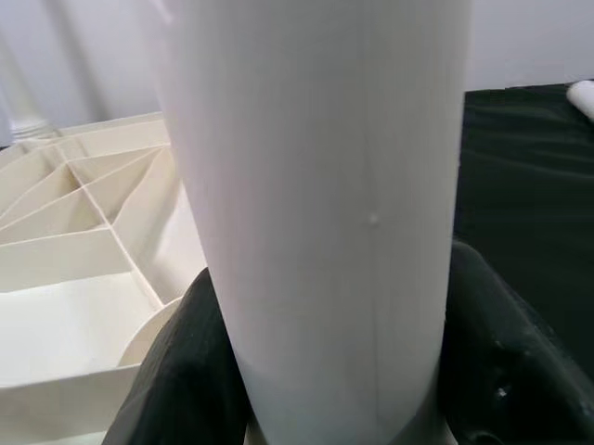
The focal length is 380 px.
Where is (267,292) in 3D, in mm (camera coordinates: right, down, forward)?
(-4, 11, 53)

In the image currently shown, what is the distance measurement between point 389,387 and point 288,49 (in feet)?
0.166

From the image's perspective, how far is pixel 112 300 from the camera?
0.249 meters

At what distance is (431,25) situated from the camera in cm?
5.0

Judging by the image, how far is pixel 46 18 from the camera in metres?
0.532

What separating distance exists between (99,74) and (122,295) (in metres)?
0.451

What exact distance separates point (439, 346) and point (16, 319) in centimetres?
27.8

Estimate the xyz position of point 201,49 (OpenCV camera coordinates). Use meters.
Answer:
(-0.013, -0.023, 0.052)

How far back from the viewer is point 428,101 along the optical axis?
5.4 centimetres

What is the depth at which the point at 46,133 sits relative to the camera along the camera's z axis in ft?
1.694

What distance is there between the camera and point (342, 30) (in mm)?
49

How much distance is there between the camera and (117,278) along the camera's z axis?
0.867 feet

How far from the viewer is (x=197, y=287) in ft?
0.213

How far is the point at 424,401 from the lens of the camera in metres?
0.060

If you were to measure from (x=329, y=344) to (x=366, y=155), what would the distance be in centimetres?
2.8

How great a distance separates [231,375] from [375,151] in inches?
1.61

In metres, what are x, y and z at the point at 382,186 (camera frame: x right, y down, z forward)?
(0.013, -0.005, 0.058)
